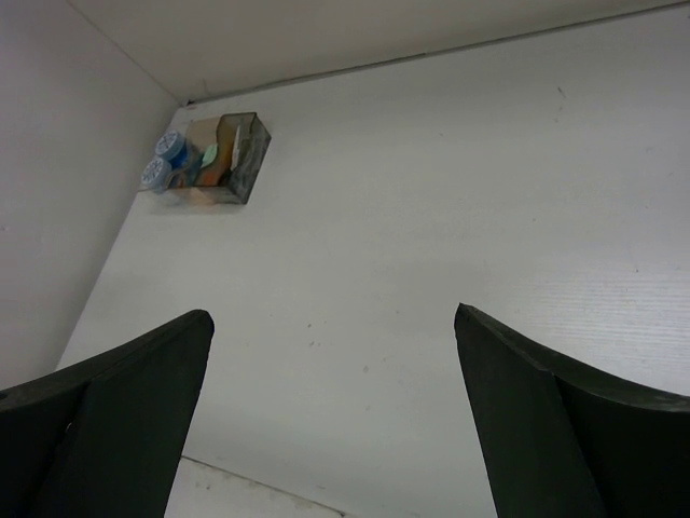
how far is the spot at column 539, row 128 from the spot at column 622, row 340 in real life
(in cm)
around 29.9 centimeters
What's the distance to the spot at column 622, row 340 from the camera position, in cm?
around 42.9 centimeters
The spot at column 539, row 128 — depth, in cm?
around 57.5 centimeters
Compute the norm of the vector from the spot at column 501, row 299 to the spot at column 565, row 148. (in cm)
around 22.1 centimeters
How far does the spot at column 370, row 317 lie from the point of view of this shot, in cm?
around 56.1 centimeters
